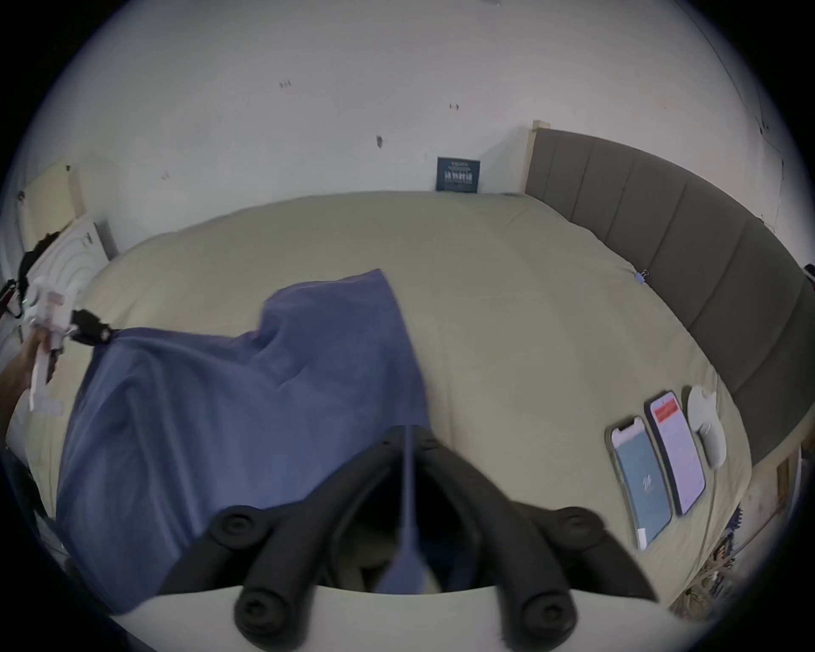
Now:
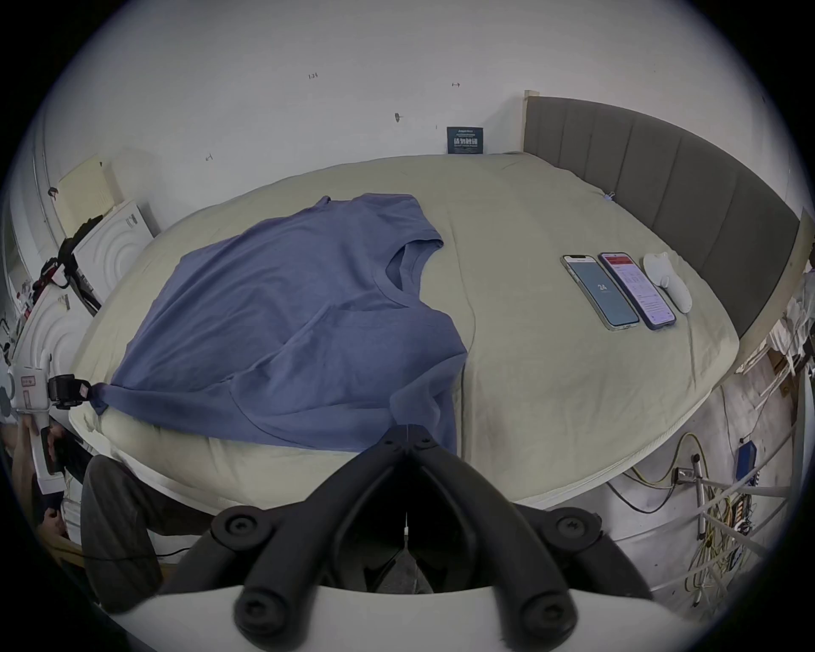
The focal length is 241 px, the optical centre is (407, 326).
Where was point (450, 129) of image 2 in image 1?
[441, 160]
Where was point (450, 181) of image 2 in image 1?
[439, 251]
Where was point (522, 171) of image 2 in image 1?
[535, 231]
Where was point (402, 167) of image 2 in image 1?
[374, 212]
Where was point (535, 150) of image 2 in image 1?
[542, 194]
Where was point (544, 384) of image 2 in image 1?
out of view
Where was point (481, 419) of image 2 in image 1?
out of view
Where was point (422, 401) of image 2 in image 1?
out of view
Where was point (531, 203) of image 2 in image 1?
[561, 311]
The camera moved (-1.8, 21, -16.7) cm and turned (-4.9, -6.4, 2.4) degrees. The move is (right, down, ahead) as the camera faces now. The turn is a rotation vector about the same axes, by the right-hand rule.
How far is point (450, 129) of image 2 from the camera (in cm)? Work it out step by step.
Same point in image 1: (441, 160)
Lens distortion: too large to triangulate
Estimated depth ≈ 85.7 cm
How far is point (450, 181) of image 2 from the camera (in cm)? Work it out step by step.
Same point in image 1: (439, 251)
Lens distortion: too large to triangulate
Estimated depth ≈ 54.3 cm
